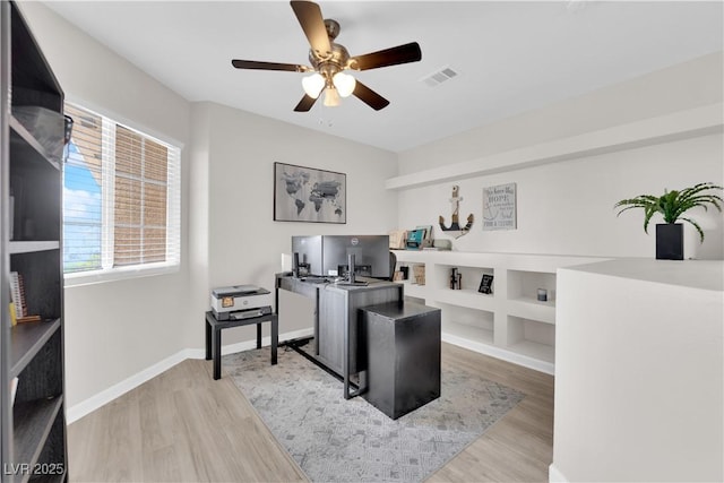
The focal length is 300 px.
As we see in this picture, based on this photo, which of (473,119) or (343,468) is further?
(473,119)

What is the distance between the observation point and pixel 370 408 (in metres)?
2.22

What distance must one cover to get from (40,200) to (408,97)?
2839 millimetres

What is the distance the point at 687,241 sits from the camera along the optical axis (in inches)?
92.2

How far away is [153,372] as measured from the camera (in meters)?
2.71

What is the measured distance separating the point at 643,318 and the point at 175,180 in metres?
3.62

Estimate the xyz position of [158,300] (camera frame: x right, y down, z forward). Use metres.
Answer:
(-1.94, 0.56, 2.82)

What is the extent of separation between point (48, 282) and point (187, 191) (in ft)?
6.42

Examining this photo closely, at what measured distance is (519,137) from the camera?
335 centimetres

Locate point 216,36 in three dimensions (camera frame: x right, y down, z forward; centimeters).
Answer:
(-104, -146, 211)

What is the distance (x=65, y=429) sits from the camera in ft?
4.67

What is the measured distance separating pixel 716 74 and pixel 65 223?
487 cm

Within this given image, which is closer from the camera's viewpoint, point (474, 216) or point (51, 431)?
point (51, 431)

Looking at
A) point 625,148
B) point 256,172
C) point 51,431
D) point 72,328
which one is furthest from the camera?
point 256,172

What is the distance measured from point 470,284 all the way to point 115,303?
3755mm

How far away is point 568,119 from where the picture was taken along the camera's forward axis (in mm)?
2967

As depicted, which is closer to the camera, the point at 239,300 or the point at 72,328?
the point at 72,328

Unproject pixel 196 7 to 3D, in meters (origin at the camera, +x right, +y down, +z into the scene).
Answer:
(-1.03, -1.46, 1.85)

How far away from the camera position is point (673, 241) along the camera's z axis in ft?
6.95

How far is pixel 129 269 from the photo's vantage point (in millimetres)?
2527

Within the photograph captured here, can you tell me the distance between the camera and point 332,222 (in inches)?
160

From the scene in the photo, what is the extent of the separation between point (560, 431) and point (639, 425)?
1.49 feet

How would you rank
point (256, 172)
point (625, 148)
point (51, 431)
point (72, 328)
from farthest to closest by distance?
point (256, 172)
point (625, 148)
point (72, 328)
point (51, 431)
